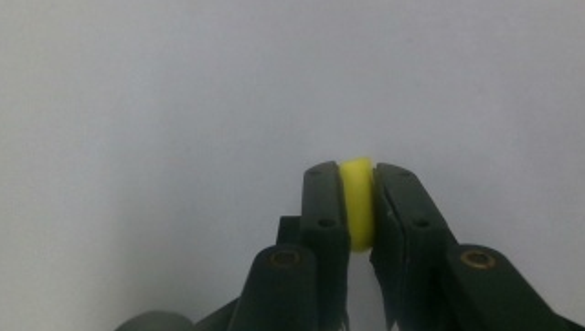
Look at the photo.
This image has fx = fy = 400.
the point at <205, 293> vs the point at <368, 183> nearer: the point at <368, 183>
camera distance difference the point at <53, 53> vs the point at <351, 196>: 0.07 meters
the plain white desk at <211, 63> depth from viewpoint: 0.15 meters
the point at <95, 143> camera range: 0.15 meters
